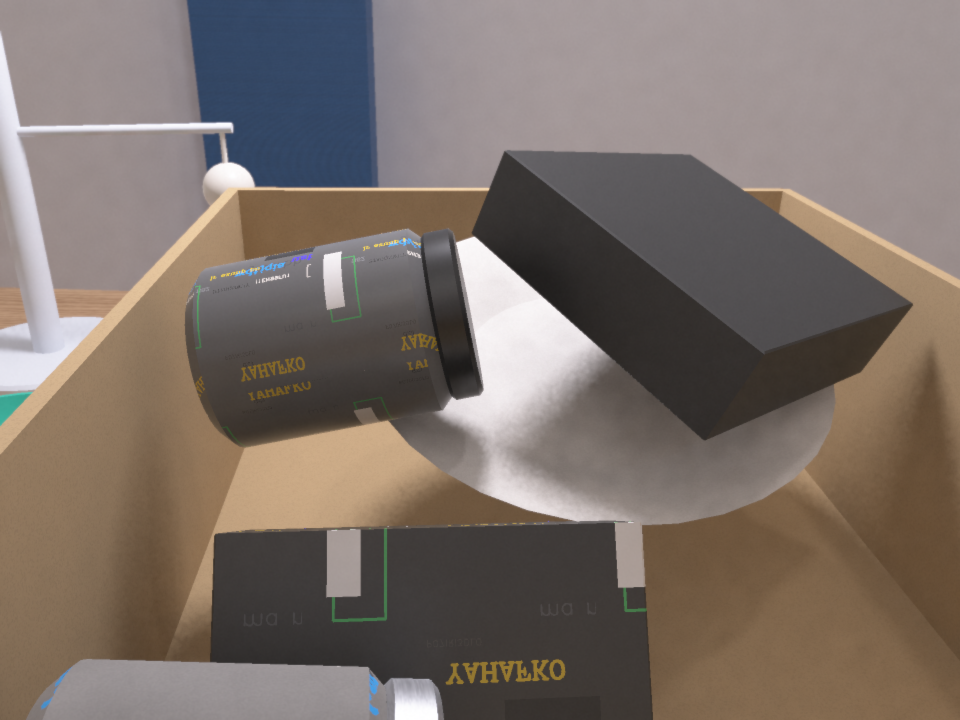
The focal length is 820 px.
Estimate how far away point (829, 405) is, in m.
0.42
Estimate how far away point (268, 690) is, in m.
0.21
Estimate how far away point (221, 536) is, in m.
0.29
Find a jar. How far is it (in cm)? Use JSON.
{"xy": [332, 337], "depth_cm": 33.8}
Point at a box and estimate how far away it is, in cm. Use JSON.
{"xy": [686, 280], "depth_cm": 33.6}
